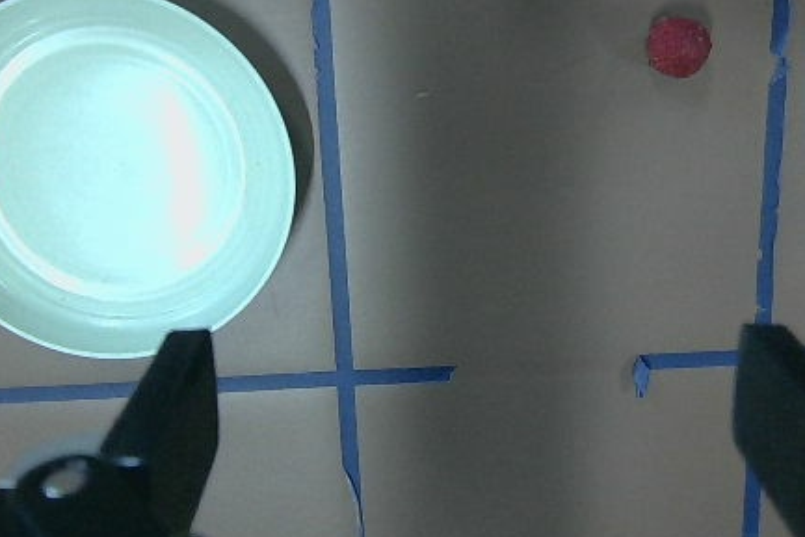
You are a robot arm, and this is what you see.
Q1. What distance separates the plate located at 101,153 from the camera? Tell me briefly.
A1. Roughly 46.3cm.

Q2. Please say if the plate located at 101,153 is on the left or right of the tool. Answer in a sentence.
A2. Pretty sure it's left.

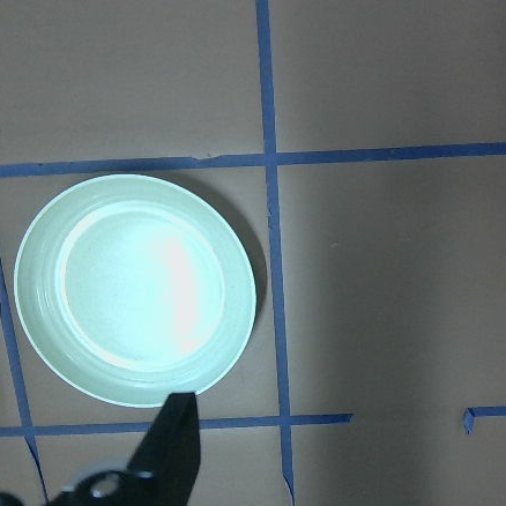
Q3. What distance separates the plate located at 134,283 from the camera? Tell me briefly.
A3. Roughly 46.5cm.

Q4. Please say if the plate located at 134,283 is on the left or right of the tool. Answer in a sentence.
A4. Pretty sure it's left.

